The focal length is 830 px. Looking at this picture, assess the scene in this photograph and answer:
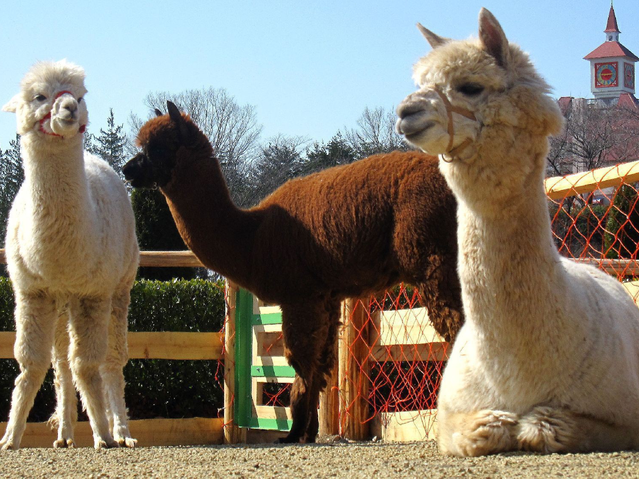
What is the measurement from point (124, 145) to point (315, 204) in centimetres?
3379

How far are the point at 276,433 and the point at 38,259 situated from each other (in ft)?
11.3

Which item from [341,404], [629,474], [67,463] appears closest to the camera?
[629,474]

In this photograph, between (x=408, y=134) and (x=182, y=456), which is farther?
(x=182, y=456)

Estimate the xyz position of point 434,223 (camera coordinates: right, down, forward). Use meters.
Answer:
(0.69, -0.10, 4.97)

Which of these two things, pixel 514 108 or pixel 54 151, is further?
pixel 54 151

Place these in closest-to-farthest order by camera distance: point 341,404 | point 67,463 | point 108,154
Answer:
point 67,463 → point 341,404 → point 108,154

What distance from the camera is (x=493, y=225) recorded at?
3.15 meters

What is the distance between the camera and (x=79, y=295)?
5179mm

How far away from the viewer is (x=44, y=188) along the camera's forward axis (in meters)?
5.11

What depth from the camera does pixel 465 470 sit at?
2845mm

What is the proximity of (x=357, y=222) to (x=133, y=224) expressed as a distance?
1.83 meters

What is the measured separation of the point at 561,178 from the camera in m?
5.59

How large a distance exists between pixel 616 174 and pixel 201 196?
111 inches

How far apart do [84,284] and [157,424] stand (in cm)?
263

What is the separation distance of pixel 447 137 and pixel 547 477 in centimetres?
123

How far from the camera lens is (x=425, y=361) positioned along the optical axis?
20.8 feet

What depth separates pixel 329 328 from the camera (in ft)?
18.4

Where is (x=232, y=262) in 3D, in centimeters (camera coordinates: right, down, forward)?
(-61, 16, 577)

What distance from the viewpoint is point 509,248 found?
124 inches

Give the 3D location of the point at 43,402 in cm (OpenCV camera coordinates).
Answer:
(-290, 172, 866)

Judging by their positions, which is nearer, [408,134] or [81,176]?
[408,134]

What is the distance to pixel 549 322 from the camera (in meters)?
3.19
